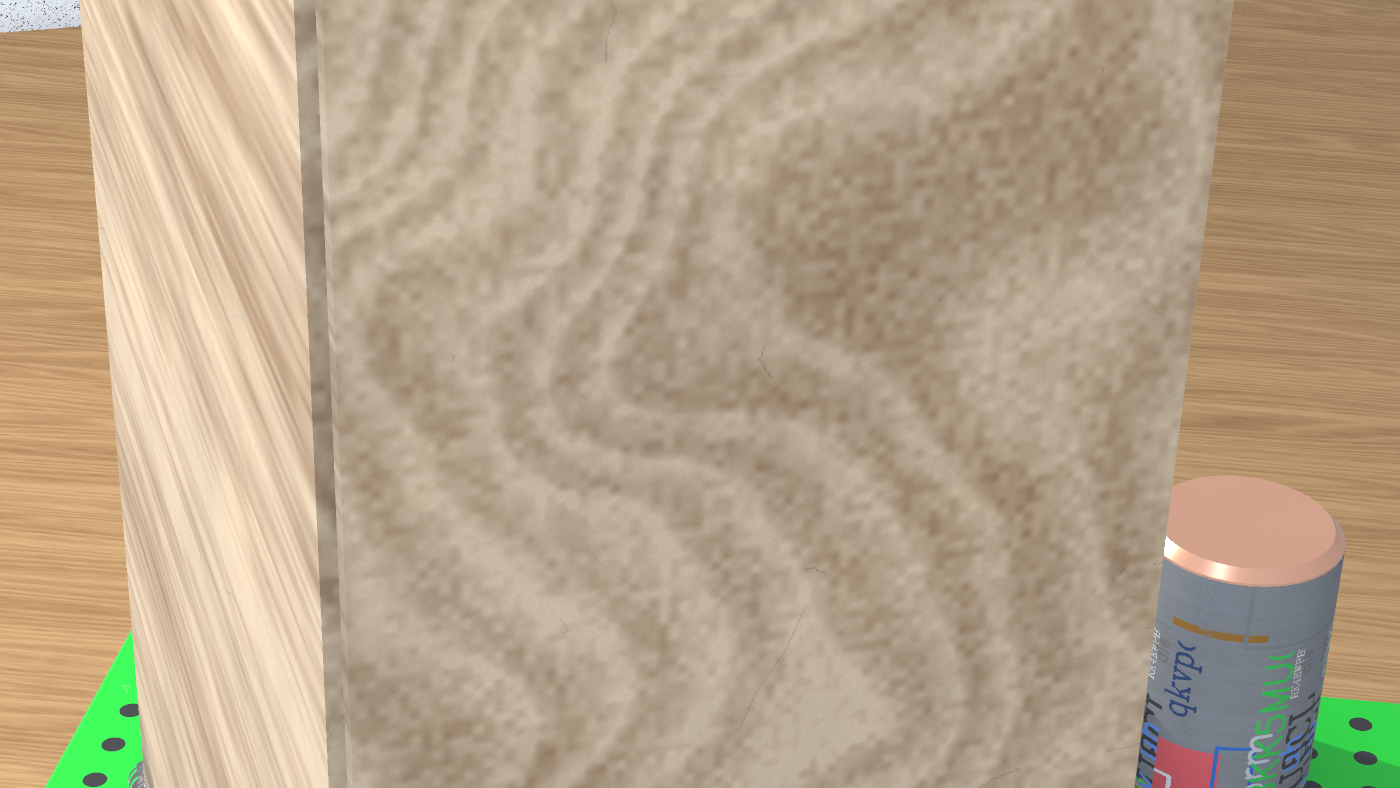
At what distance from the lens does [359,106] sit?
0.454 meters

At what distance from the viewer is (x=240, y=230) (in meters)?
0.535

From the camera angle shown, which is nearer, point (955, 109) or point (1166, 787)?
point (955, 109)

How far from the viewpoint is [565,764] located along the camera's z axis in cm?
53.1

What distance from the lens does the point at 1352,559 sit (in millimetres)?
2919

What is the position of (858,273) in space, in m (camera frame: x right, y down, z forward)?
(0.028, -0.022, 0.501)

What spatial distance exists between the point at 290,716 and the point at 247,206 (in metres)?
0.106

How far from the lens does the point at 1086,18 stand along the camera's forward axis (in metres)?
0.492

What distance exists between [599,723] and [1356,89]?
3.697 meters

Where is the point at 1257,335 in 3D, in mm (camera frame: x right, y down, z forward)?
(672, -71, 3363)

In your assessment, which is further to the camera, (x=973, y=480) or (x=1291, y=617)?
(x=1291, y=617)

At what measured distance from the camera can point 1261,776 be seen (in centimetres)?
103.5

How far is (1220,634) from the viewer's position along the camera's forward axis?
3.296 feet

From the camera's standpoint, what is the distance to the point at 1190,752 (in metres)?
1.032

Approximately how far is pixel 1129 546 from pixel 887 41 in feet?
0.417

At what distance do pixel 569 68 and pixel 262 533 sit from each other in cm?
14.4

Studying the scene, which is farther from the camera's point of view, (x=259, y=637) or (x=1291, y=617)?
(x=1291, y=617)

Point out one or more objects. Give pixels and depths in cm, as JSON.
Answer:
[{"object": "can", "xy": [1239, 636], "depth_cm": 100.3}]
